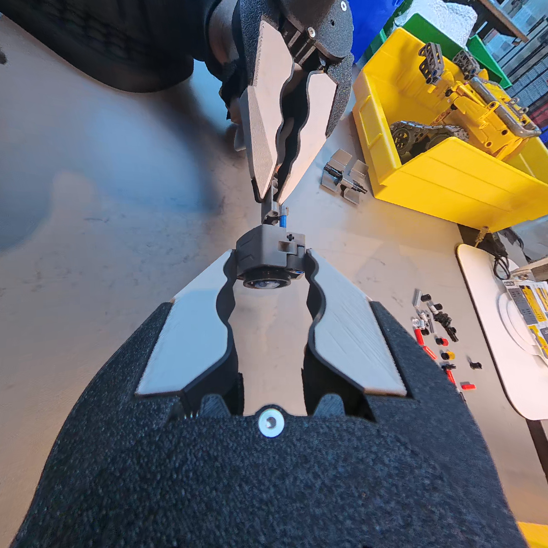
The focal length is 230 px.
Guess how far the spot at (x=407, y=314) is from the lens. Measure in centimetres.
That's 25.1 cm.
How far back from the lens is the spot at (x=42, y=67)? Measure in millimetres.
Its depth is about 196 mm.
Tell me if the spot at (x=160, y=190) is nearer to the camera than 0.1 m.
no
